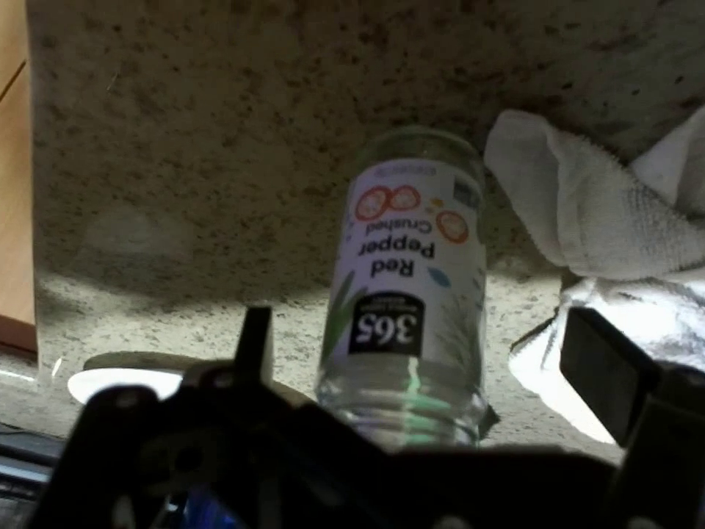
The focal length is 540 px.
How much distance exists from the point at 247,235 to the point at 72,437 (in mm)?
159

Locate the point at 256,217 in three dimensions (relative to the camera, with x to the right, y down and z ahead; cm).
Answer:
(-4.2, -2.1, 23.3)

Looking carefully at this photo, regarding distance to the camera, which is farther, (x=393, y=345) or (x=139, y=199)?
(x=139, y=199)

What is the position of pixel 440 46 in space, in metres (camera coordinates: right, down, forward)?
(0.025, -0.061, 0.154)

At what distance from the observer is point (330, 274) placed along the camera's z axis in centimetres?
26.7

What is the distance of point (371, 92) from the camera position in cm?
17.0

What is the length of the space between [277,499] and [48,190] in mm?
198

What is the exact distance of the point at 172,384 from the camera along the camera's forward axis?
38.6 cm

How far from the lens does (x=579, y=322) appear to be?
6.00 inches

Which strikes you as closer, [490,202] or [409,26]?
[409,26]

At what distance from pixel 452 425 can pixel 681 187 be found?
111 mm

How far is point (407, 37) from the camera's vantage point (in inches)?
6.02

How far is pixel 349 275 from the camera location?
15.7 cm

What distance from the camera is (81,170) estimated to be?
21.8 centimetres

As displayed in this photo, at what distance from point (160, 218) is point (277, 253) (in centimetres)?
5.7

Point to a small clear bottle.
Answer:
(410, 265)

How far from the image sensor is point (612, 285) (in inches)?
8.54

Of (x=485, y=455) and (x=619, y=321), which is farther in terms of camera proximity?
(x=619, y=321)
